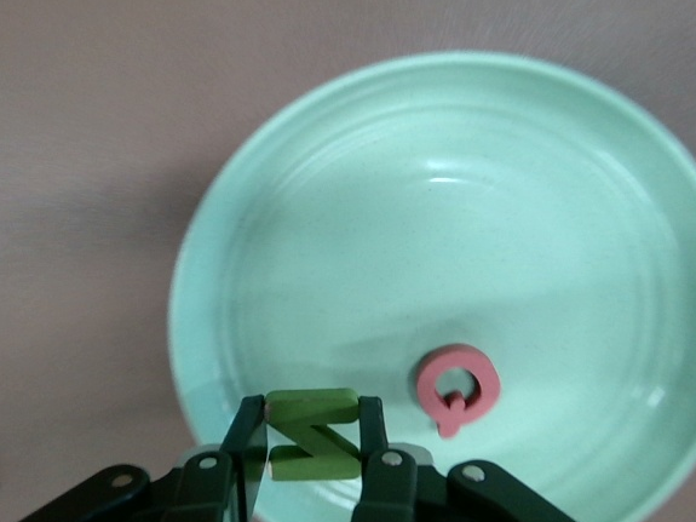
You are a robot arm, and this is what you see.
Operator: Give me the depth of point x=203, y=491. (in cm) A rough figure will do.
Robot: 10
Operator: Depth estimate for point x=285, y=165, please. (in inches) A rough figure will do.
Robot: 7
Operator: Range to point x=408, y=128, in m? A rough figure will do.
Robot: 0.17
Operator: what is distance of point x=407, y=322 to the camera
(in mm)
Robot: 190
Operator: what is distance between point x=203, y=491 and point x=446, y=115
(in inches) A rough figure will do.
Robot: 5
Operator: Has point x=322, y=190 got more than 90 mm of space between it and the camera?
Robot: yes
